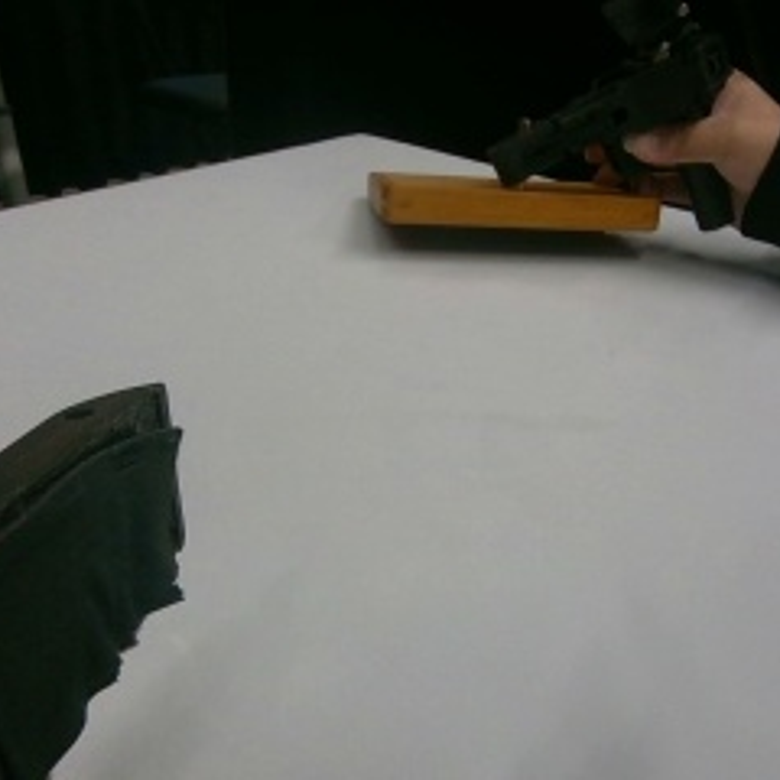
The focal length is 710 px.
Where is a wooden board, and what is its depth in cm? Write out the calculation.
Position in the image: (417, 199)
Edges: (371, 197), (657, 210)
Size in the image = sqrt((657 - 371)^2 + (210 - 197)^2) = 286 px
True size: about 17.9 cm
Distance from the camera = focal length * true size / size in the image = 710 * 17.9 / 286 = 44.4 cm
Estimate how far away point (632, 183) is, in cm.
43.6
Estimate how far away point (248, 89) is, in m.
1.34
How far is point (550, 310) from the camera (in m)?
0.38
